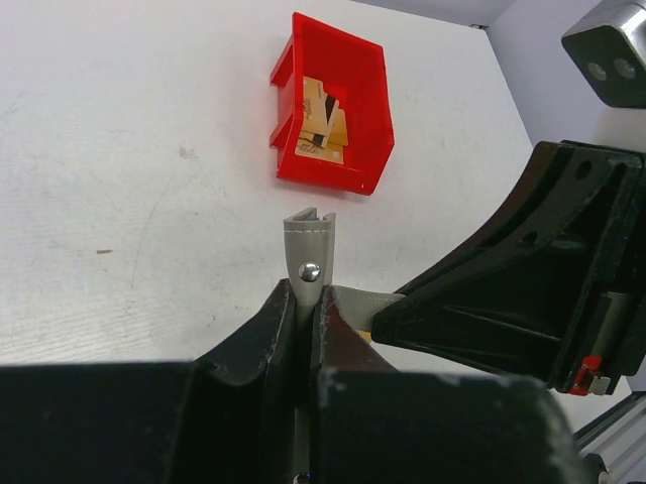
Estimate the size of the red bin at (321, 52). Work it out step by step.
Physical size ~ 18.3 cm
Opposite edges: (317, 184), (347, 33)
Apparent size = sqrt((347 - 317)**2 + (184 - 33)**2) = 154 px
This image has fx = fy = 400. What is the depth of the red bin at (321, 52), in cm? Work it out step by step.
Depth = focal length * physical size / apparent size = 400 * 18.3 / 154 = 47.5 cm
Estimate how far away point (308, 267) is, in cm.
12.1
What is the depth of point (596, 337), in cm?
15.6
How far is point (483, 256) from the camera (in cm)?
17.2
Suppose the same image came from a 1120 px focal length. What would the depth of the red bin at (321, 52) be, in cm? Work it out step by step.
Depth = focal length * physical size / apparent size = 1120 * 18.3 / 154 = 133.1 cm
